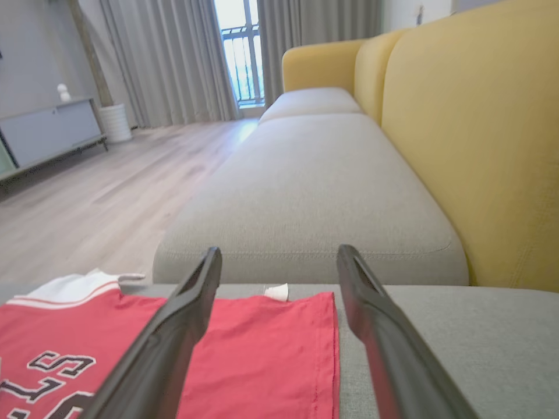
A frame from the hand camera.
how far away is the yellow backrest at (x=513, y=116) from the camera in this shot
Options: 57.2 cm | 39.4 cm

39.4 cm

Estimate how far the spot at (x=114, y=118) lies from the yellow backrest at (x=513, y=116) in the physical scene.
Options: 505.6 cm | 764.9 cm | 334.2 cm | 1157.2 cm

334.2 cm

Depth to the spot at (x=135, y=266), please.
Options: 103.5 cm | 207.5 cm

103.5 cm

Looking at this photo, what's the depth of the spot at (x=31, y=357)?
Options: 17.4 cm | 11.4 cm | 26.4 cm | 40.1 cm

26.4 cm

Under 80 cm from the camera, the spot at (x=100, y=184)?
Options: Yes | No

No

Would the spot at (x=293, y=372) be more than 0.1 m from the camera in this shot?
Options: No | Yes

Yes

